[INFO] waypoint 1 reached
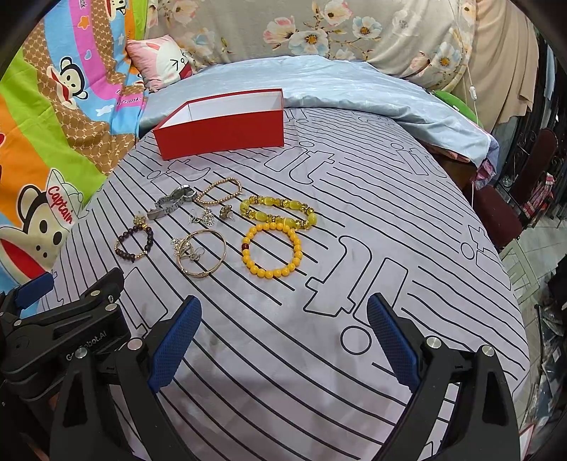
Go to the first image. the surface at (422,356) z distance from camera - 6 cm
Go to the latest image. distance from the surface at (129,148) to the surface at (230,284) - 52 cm
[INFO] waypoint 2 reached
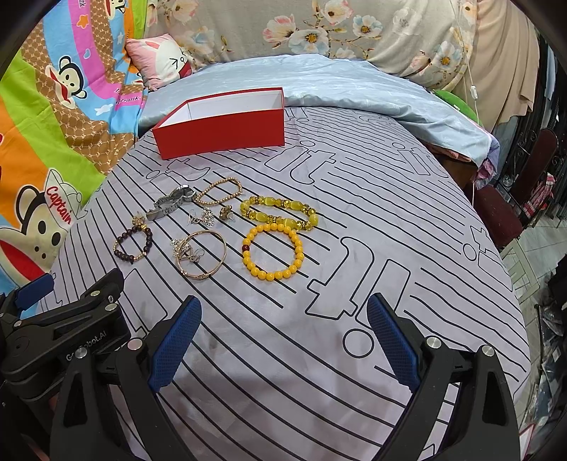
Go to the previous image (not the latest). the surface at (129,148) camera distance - 44 cm
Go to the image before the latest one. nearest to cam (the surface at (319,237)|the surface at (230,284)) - The surface at (230,284)
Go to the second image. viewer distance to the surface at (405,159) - 32 cm
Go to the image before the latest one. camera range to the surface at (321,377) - 14 cm
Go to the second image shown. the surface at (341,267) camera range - 20 cm
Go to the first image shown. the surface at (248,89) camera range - 53 cm
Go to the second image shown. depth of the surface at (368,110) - 47 cm
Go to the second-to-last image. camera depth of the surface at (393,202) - 26 cm
